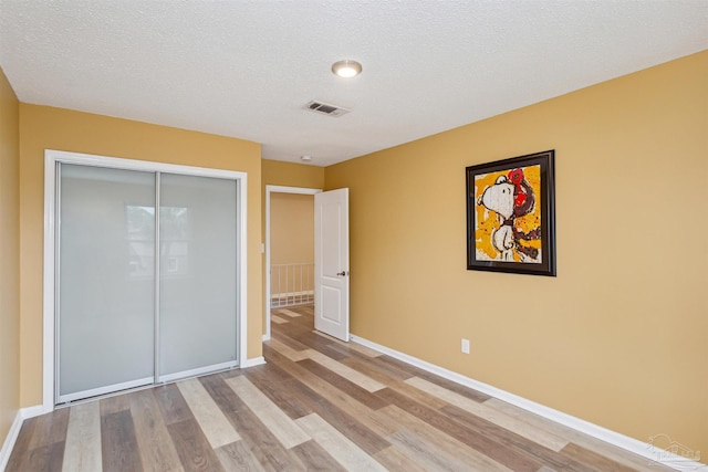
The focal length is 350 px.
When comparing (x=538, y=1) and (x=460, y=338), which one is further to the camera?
(x=460, y=338)

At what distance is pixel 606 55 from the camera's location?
2.04 m

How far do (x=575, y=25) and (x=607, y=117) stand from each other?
909 mm

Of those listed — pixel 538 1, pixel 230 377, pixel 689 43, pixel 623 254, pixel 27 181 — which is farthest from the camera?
pixel 230 377

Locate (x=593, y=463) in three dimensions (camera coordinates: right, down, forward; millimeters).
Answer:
(1472, 1401, 2137)

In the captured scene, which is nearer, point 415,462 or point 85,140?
point 415,462

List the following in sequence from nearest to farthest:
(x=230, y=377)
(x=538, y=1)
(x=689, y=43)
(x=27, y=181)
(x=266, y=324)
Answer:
(x=538, y=1)
(x=689, y=43)
(x=27, y=181)
(x=230, y=377)
(x=266, y=324)

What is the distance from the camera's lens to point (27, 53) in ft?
6.63

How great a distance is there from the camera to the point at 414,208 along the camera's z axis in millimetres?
3854

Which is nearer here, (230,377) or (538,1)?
(538,1)

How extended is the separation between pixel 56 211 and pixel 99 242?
381 millimetres

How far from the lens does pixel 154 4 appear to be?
5.23 feet

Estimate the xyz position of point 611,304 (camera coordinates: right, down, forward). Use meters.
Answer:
(1.75, 0.47, 2.37)

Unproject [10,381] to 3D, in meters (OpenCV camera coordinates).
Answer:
(-2.37, 1.01, 2.40)

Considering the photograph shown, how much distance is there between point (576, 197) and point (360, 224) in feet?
8.72

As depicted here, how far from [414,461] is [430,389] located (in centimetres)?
108

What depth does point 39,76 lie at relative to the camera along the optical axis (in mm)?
2303

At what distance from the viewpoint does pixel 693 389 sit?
204 cm

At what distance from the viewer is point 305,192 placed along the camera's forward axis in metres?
5.20

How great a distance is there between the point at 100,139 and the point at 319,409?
296 cm

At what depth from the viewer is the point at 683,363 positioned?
81.7 inches

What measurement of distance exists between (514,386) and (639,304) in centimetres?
117

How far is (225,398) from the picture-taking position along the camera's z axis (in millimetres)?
3051
